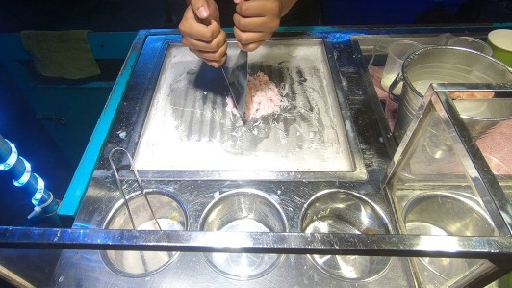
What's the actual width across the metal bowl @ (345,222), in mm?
131
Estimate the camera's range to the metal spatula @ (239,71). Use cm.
63.8
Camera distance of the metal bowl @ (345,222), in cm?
52.6
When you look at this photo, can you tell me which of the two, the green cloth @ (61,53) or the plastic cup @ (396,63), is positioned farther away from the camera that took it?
green cloth
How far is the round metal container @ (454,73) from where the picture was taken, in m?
0.598
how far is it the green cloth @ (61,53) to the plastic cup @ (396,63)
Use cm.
73.7
